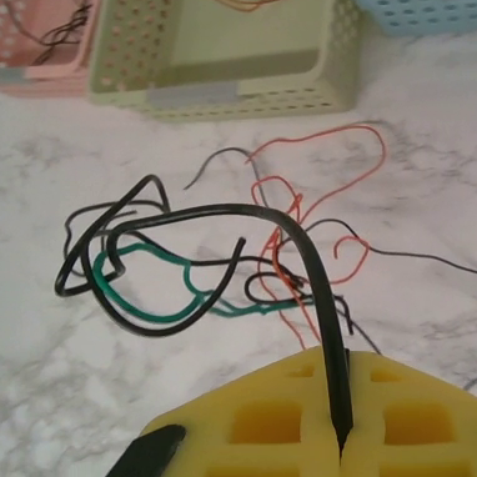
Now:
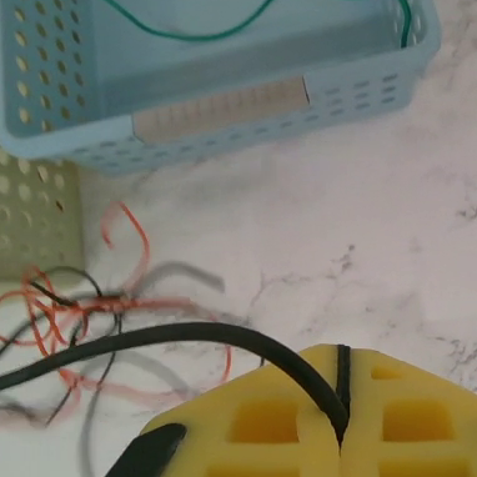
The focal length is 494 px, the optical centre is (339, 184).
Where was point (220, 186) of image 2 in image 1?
[469, 56]
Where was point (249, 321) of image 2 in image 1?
[471, 160]
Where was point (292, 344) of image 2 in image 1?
out of view
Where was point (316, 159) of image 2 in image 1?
out of view
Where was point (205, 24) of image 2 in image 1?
out of view
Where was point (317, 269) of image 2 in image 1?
out of view
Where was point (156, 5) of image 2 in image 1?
out of view
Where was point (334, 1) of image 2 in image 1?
out of view
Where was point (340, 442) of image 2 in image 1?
on the gripper
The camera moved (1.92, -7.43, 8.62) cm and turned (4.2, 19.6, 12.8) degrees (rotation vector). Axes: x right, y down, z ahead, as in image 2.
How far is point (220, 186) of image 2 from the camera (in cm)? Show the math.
Same point in image 1: (469, 56)
Lens distortion: small
Corrected for the turn = (469, 56) rotated by (-4.2, -19.6, -12.8) degrees = (271, 90)
Disparity in y = 90 - 186 = -96 px
Pixels from centre = 90 - 184 = -94 px
Depth = (focal length * move down - pixels from centre * move ahead) / disparity = (494 * (-7.43) - (-94) * 8.62) / (-96) = (-3670.42 - (-810.28)) / (-96) = -2860.14 / (-96) = 29.8 cm
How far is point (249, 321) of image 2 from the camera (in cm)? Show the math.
Same point in image 1: (471, 160)
Lens distortion: small
Corrected for the turn = (471, 160) rotated by (-4.2, -19.6, -12.8) degrees = (296, 187)
Disparity in y = 187 - 321 = -134 px
Pixels from centre = 187 - 184 = 3 px
Depth = (focal length * move down - pixels from centre * move ahead) / disparity = (494 * (-7.43) - 3 * 8.62) / (-134) = (-3670.42 - 25.86) / (-134) = -3696.28 / (-134) = 27.6 cm
